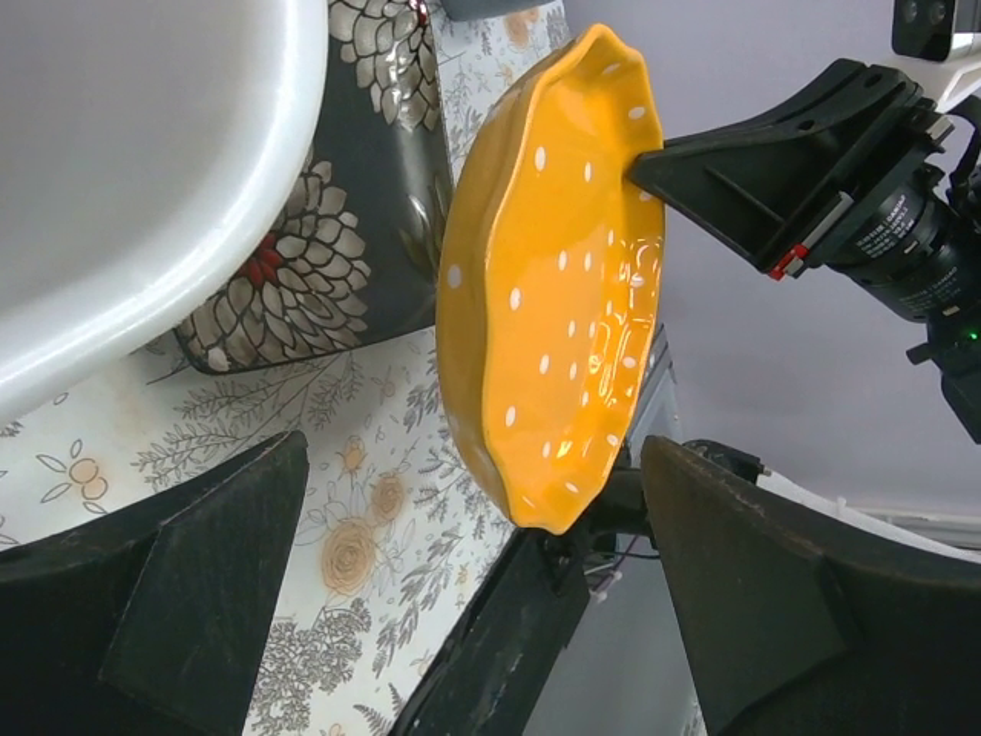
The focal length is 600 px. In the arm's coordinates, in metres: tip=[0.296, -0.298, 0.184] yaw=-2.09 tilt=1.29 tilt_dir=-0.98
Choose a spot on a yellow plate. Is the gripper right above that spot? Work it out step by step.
Yellow plate: at (549, 269)
Going straight down, the gripper lands at: (135, 452)
Offset right in the picture: about 0.075 m
Offset up in the picture: about 0.070 m
Picture right, in the arm's axes = (cos(yaw), sin(yaw)) = (cos(-2.09), sin(-2.09)) = (-0.496, -0.868)
Picture up, in the arm's axes = (-sin(yaw), cos(yaw)) = (0.868, -0.496)
Move = offset right * picture right + offset up * picture up = 0.075 * (-0.496, -0.868) + 0.070 * (0.868, -0.496) = (0.024, -0.100) m
New position = tip + move = (0.296, -0.298) + (0.024, -0.100) = (0.320, -0.398) m
Distance to move = sqrt(0.024^2 + (-0.100)^2) = 0.103 m
Lined up (within 0.02 m)? 0.103 >= 0.02, so no
